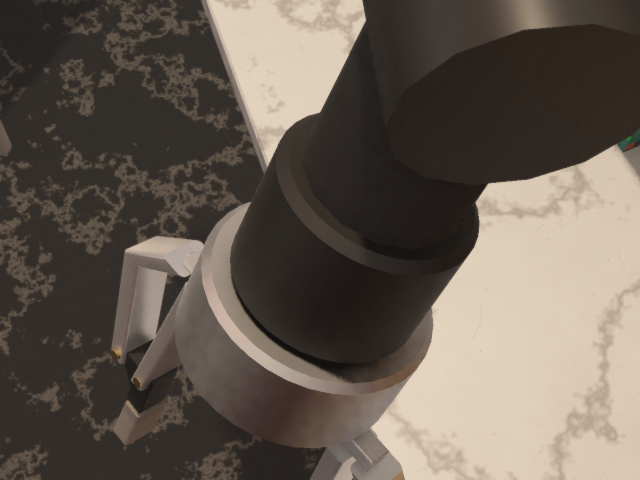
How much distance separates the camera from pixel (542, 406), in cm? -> 73.1 cm.
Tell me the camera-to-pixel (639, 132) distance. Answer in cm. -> It's roughly 80.1 cm from the lens.
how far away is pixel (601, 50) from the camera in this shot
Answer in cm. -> The camera is 23.3 cm from pixel (601, 50).
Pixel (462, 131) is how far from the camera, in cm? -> Roughly 25.6 cm.
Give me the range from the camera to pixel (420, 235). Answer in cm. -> 29.7 cm from the camera.
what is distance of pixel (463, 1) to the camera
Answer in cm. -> Roughly 23.1 cm.
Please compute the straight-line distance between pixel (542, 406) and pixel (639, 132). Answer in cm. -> About 22.2 cm apart.
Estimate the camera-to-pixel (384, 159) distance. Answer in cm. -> It's 28.0 cm away.
